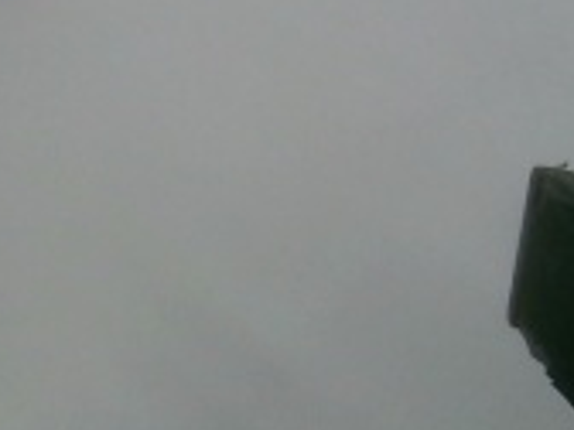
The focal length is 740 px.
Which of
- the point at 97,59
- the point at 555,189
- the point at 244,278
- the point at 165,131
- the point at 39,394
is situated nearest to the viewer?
the point at 555,189

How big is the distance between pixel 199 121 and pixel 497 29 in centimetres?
13.7

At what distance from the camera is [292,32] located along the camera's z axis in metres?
0.316

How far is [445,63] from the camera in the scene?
0.304m

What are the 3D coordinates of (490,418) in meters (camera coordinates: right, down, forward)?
(0.049, 0.050, 0.199)

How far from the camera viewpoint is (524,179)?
0.260m

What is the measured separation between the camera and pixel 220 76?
29.2cm

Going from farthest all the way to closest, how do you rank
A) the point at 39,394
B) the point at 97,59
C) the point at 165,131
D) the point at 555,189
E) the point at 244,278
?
the point at 97,59 > the point at 165,131 > the point at 244,278 > the point at 39,394 > the point at 555,189

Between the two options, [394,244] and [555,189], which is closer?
[555,189]

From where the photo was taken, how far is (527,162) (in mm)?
266

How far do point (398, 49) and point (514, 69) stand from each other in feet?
0.147

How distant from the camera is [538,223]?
9.9 cm

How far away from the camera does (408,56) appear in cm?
30.6

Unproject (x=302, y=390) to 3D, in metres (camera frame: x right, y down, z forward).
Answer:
(0.003, 0.046, 0.200)

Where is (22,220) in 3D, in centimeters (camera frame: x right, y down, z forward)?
(-8.7, 0.2, 23.4)

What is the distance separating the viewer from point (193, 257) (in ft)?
0.749

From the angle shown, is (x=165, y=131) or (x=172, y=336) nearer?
(x=172, y=336)

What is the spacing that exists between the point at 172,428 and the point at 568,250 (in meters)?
0.124

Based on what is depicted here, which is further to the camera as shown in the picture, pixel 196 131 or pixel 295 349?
pixel 196 131

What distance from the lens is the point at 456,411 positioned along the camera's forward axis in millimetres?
199

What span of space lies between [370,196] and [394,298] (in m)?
0.041

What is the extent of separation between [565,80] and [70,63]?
7.67 inches

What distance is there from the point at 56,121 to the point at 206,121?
0.057m
